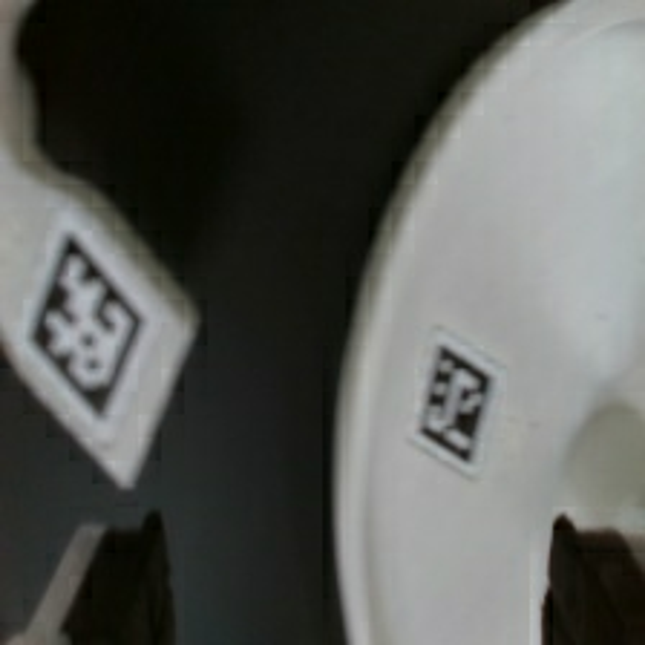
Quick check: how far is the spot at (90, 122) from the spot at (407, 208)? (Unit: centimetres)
The distance is about 9.9 centimeters.
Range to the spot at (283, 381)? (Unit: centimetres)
15.7 centimeters.
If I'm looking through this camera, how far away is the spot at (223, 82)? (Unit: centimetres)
The camera is 14.1 centimeters from the spot at (223, 82).
